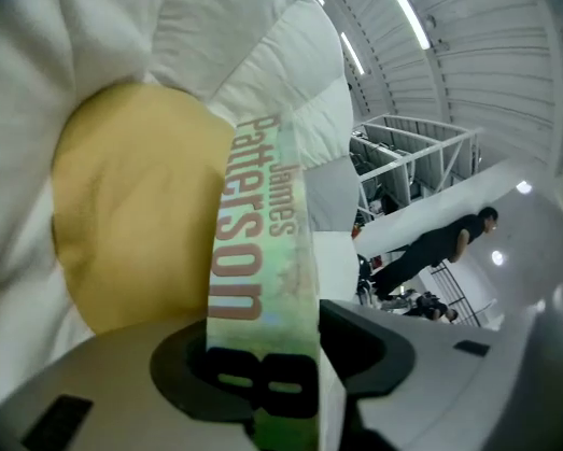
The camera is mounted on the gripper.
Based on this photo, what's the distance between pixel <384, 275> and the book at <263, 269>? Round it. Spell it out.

one hundred seventy-one centimetres

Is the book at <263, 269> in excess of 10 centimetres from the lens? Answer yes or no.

no

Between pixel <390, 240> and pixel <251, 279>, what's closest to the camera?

pixel <251, 279>

